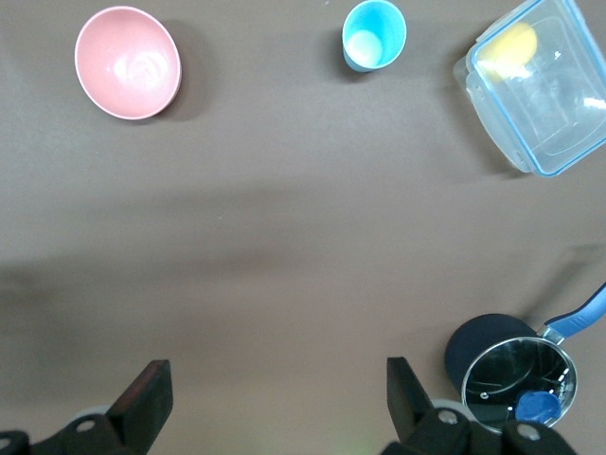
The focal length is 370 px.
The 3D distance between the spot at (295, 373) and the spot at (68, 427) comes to 56.6 centimetres.
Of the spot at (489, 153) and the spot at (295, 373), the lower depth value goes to the spot at (489, 153).
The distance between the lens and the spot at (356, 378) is 63.5 centimetres.
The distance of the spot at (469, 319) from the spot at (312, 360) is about 27.1 centimetres.
